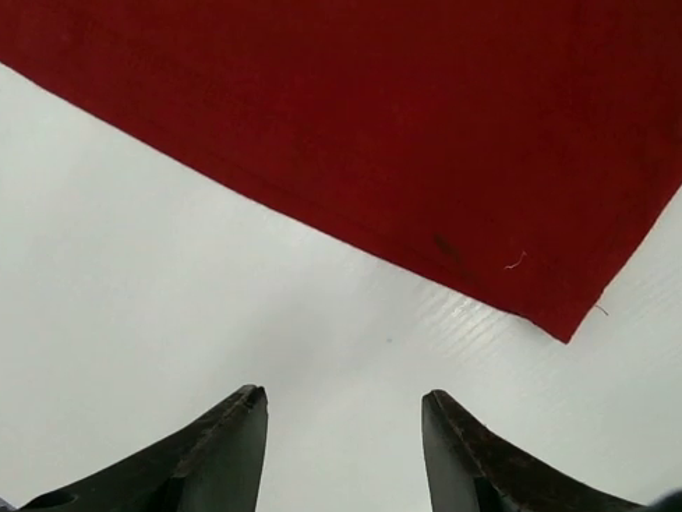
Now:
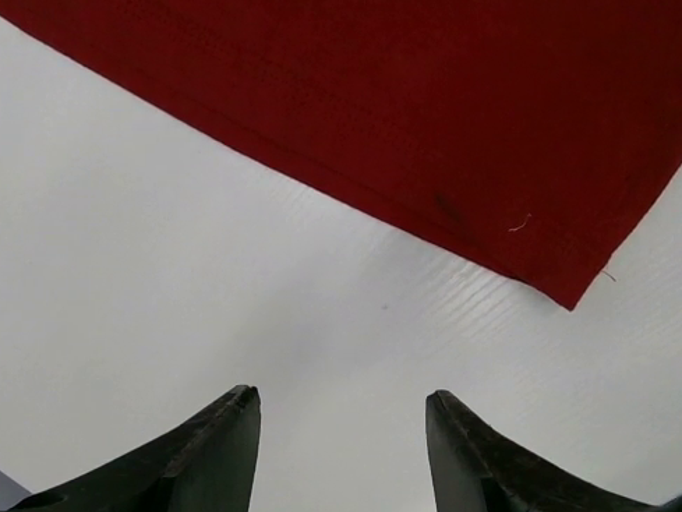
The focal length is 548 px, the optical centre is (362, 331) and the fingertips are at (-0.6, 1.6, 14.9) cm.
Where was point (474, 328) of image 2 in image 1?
[475, 359]
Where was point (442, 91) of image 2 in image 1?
[438, 139]
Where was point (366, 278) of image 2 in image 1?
[368, 311]
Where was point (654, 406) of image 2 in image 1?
[652, 431]
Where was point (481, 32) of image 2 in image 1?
[474, 84]
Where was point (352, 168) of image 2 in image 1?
[354, 210]
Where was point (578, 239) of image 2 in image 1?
[571, 275]
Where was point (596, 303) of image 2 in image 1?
[590, 336]
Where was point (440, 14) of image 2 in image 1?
[434, 68]
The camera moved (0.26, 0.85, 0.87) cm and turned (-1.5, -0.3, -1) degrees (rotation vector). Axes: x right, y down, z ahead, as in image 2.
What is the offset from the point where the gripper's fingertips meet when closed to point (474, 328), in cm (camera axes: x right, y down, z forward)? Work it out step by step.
Match in image 1: (475, 359)
Lens distortion: small
Without the rotation = (475, 359) rotated by (1.5, 0.3, 1) degrees = (477, 347)
Shift in y = 347 - 328 = 19 px
Pixels from centre = 347 - 331 = 16 px
Depth = (focal length * move down - pixels from centre * move ahead) / shift = (548 * 0.85 - 16 * 0.87) / 19 = (465.8 - 13.92) / 19 = 451.88 / 19 = 23.8 cm
Right of the camera = (x - centre x) * depth / focal length = (474 - 362) * 23.8 / 548 = 4.9 cm
Down from the camera = (y - centre y) * depth / focal length = (328 - 331) * 23.8 / 548 = -0.1 cm
Offset = (right, down, depth) - fingertips = (4.9, -0.1, 23.8) - (-0.6, 1.6, 14.9) = (5.5, -1.7, 8.9) cm
Between the fingers? no
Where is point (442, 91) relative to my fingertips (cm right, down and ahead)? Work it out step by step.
Match in image 1: (438, 139)
Lens distortion: small
Without the rotation = (438, 139) rotated by (1.5, 0.3, 1) degrees = (445, 124)
Shift in y = 124 - 91 = 33 px
Pixels from centre = 124 - 331 = -207 px
Depth = (focal length * move down - pixels from centre * move ahead) / shift = (548 * 0.85 - (-207) * 0.87) / 33 = (465.8 - (-180.09)) / 33 = 645.89 / 33 = 19.6 cm
Right of the camera = (x - centre x) * depth / focal length = (442 - 362) * 19.6 / 548 = 2.9 cm
Down from the camera = (y - centre y) * depth / focal length = (91 - 331) * 19.6 / 548 = -8.6 cm
Offset = (right, down, depth) - fingertips = (2.9, -8.6, 19.6) - (-0.6, 1.6, 14.9) = (3.5, -10.2, 4.7) cm
Between the fingers? no
